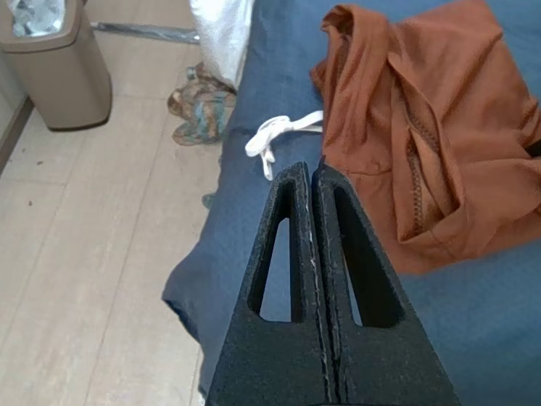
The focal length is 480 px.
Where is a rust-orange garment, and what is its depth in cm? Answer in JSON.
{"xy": [442, 131], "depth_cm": 37.9}
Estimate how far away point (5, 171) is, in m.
1.205
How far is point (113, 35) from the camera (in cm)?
144.2
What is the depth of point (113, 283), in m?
1.049
